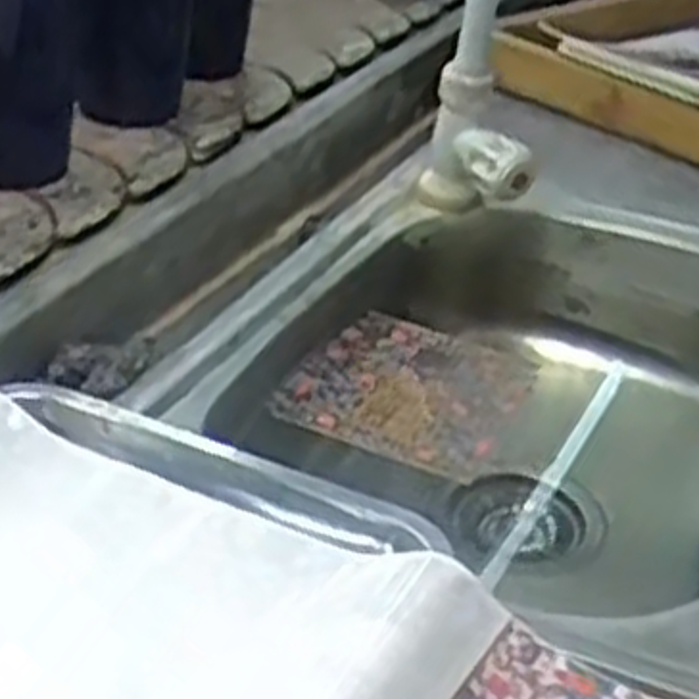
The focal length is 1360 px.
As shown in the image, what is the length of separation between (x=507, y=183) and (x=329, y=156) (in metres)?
0.141

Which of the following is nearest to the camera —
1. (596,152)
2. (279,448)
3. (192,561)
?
(192,561)

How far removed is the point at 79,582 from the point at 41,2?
1.562ft

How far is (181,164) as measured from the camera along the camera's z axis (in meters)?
0.921

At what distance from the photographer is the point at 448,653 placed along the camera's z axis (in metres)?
0.527

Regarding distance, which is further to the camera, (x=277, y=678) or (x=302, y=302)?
(x=302, y=302)

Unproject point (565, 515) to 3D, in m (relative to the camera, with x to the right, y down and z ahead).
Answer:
(0.127, 0.098, 0.795)

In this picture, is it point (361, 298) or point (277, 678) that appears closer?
point (277, 678)

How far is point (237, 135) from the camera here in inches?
38.82

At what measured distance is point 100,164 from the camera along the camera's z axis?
3.025 ft

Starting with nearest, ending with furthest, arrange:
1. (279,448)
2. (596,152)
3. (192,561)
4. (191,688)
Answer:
(191,688), (192,561), (279,448), (596,152)

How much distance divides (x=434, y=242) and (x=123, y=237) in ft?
0.803

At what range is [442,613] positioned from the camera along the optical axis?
1.772 feet

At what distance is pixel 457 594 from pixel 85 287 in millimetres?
315

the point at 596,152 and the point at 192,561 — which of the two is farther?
the point at 596,152

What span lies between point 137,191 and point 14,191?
3.02 inches

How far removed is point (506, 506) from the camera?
804 millimetres

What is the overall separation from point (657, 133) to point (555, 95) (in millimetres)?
108

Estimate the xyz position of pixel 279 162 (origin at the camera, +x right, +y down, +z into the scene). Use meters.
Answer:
(-0.047, -0.126, 0.924)

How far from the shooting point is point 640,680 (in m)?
0.548

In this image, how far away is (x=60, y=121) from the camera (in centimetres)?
90.7

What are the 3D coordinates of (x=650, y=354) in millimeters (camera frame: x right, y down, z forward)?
(217, 4, 984)

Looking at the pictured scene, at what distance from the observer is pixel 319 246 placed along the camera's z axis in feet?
2.929
